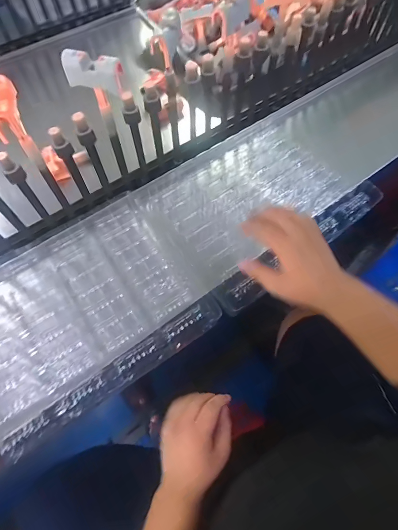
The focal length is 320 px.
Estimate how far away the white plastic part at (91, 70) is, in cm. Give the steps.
Opposite edges: (61, 62), (123, 74)
True size ~ 7.9 cm
Size in pixels = sqrt((123 - 61)**2 + (74 - 62)**2) = 63 px
Depth = focal length * true size / size in pixels = 320 * 7.9 / 63 = 40.1 cm
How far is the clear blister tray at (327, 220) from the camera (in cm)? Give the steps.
Opposite edges: (217, 300), (373, 182)
True size ~ 35.6 cm
Size in pixels = sqrt((373 - 217)**2 + (300 - 182)**2) = 196 px
Depth = focal length * true size / size in pixels = 320 * 35.6 / 196 = 58.1 cm
